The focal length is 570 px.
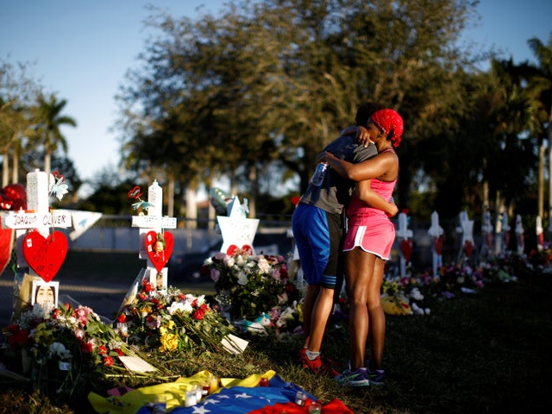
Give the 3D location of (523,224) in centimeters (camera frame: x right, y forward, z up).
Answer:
(874, 2021, -62)

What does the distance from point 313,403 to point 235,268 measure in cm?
280

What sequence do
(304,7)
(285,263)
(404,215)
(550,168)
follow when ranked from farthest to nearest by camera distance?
(550,168), (304,7), (404,215), (285,263)

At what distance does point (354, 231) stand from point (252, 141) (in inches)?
777

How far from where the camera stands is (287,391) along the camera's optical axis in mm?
3397

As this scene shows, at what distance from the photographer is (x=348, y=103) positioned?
21.2 m

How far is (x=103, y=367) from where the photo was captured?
3613 mm

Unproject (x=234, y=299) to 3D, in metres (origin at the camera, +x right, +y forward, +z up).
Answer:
(-0.42, 5.71, -0.93)

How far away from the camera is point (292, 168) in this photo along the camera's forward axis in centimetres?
2987

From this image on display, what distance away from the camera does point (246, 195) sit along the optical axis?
43.4 metres

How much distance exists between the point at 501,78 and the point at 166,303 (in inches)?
1028

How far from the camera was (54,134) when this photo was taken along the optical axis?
42.6 metres

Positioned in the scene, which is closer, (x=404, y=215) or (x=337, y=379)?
(x=337, y=379)

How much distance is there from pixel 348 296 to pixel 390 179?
884mm

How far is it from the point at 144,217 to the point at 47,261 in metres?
1.10

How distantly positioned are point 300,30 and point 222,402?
1971 cm

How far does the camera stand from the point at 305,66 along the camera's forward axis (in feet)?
70.4

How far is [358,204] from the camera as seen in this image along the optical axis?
4.10 metres

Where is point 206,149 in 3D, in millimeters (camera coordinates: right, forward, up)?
(-3031, 24895, 2503)

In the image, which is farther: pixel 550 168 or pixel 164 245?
pixel 550 168

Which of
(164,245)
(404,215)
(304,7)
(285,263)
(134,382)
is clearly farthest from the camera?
(304,7)

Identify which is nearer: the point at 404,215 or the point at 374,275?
the point at 374,275

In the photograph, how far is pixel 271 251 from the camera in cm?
1505
